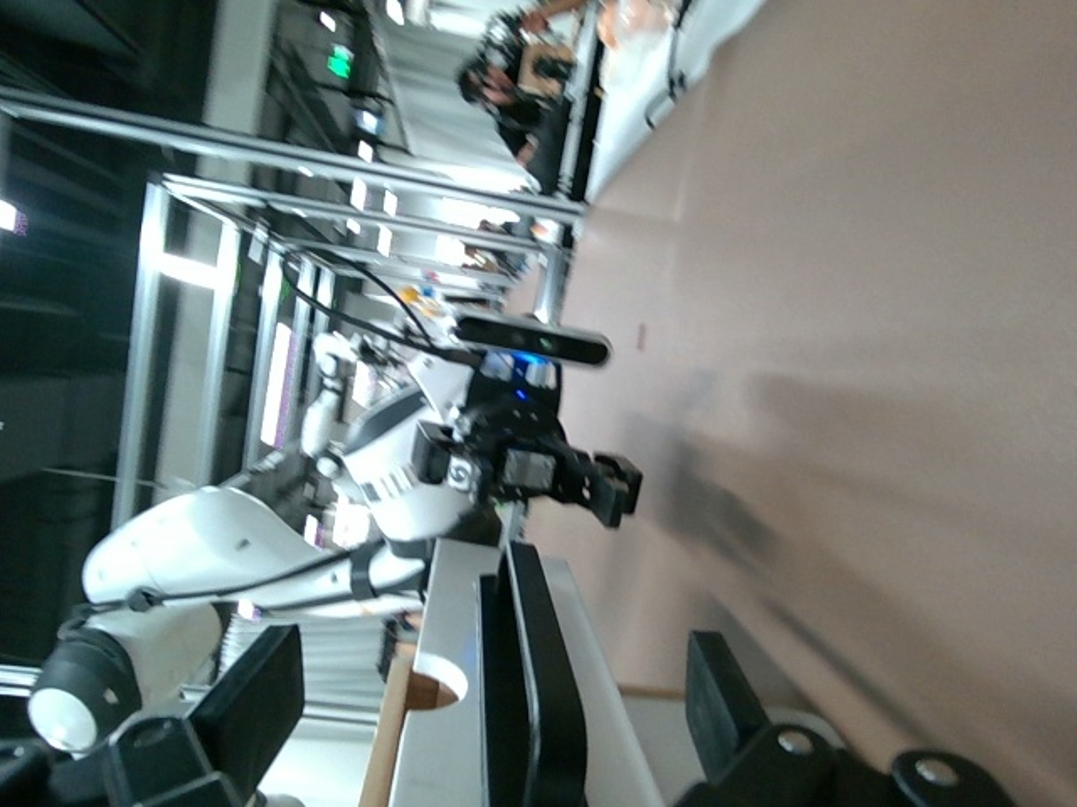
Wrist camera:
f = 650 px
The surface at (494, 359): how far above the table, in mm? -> About 170 millimeters
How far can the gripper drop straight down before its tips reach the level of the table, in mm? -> About 170 millimeters
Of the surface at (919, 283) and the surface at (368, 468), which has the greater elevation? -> The surface at (368, 468)
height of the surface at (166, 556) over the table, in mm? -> About 422 millimeters
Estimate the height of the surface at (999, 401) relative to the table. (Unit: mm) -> About 0 millimeters
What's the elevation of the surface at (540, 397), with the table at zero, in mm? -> About 138 millimeters
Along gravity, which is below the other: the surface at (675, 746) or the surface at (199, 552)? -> The surface at (675, 746)
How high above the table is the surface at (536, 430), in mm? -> About 139 millimeters
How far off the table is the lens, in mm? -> About 190 millimeters
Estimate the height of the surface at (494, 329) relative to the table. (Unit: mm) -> About 173 millimeters
